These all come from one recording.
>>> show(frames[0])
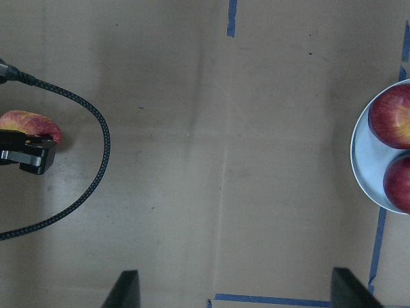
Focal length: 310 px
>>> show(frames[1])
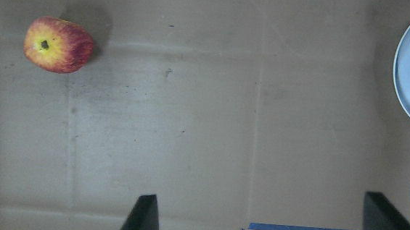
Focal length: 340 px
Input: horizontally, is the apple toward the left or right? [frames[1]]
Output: Left.
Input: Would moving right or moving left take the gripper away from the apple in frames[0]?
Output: Left.
